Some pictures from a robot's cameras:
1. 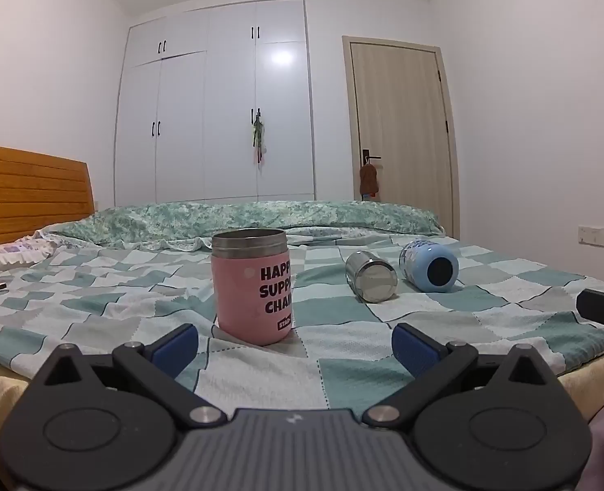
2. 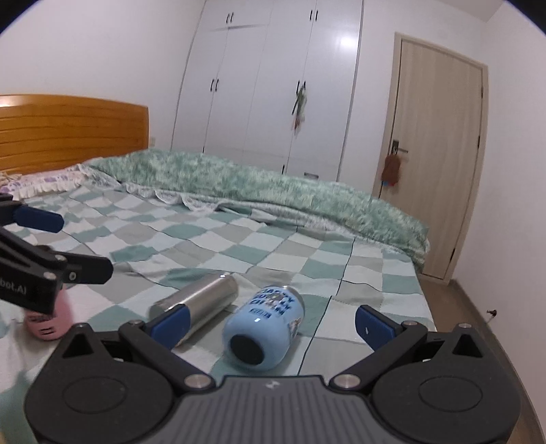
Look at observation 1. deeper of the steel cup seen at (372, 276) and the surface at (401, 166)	the surface at (401, 166)
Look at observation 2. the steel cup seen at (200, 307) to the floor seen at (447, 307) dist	193.3 cm
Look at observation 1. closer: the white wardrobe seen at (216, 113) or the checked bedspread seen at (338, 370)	the checked bedspread
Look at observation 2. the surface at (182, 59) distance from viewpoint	201.3 cm
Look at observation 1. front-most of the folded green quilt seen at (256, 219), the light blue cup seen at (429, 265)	the light blue cup
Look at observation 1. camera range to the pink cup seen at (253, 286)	28.3 cm
